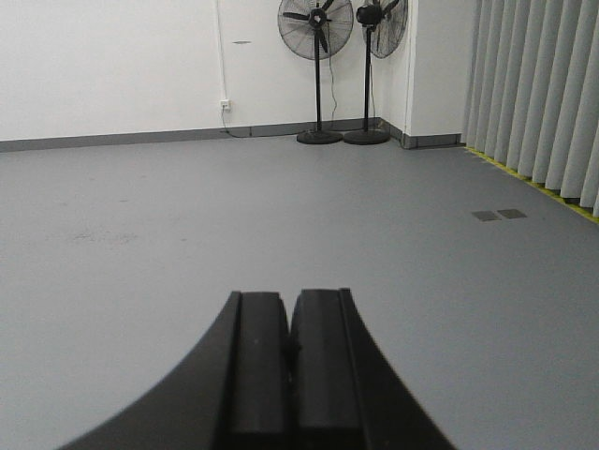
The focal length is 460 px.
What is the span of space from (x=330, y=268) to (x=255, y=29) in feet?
8.491

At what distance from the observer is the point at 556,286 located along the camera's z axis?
1.757 meters

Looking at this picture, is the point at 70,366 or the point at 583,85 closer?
the point at 70,366

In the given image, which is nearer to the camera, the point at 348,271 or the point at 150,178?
the point at 348,271

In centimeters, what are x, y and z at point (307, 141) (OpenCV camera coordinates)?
(16.3, -53.3, 386.4)

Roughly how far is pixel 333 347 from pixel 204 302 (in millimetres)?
1714

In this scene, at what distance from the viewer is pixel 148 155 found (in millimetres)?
3737

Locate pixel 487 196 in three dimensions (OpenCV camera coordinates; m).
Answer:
(1.104, -0.049, 2.589)

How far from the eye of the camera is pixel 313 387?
96mm

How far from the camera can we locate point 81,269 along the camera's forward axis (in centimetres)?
204.2

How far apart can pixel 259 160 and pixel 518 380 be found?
2433 millimetres

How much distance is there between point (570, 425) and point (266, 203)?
5.854 feet

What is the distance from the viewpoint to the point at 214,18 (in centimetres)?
378.2

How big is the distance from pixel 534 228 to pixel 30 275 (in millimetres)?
2286

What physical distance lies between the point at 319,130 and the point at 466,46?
4.265 ft

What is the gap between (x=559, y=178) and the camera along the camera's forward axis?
2.494 meters

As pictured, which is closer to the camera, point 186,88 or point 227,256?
point 227,256

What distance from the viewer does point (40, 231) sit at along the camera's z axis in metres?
2.446

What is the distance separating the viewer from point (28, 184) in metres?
3.187

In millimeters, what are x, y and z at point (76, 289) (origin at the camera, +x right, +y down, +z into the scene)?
(-851, 338, 1888)

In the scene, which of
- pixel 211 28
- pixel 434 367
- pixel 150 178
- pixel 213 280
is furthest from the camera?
pixel 211 28

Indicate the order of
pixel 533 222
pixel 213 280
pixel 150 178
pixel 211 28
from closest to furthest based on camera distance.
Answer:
pixel 213 280, pixel 533 222, pixel 150 178, pixel 211 28

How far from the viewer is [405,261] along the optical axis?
6.482 ft
